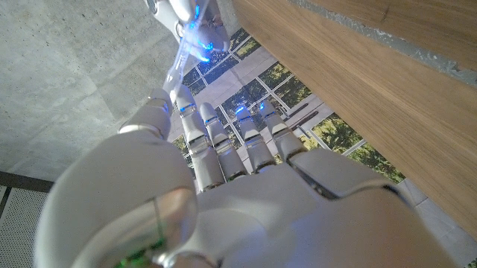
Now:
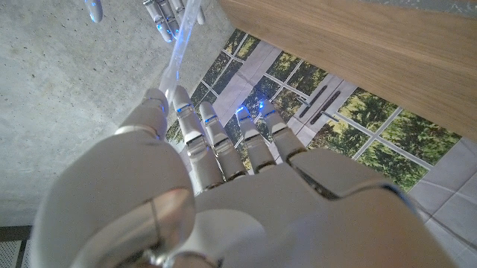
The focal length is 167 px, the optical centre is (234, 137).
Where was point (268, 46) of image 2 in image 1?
[266, 53]
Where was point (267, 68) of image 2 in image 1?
[260, 73]
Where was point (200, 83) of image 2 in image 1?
[193, 68]
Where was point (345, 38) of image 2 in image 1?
[331, 61]
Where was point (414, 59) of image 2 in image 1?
[381, 95]
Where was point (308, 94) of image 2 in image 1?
[290, 106]
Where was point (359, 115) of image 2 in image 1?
[329, 137]
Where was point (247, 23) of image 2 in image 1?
[252, 25]
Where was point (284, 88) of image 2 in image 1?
[270, 96]
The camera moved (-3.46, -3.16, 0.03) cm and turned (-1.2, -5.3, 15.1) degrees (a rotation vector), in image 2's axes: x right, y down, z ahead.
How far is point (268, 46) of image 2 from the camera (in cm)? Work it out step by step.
Same point in image 1: (266, 53)
Lens distortion: small, but non-square pixels can throw off triangulation
Estimated depth ≈ 74.6 cm
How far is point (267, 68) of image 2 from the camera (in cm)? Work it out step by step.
Same point in image 1: (260, 73)
Lens distortion: small, but non-square pixels can throw off triangulation
Estimated depth ≈ 70.5 cm
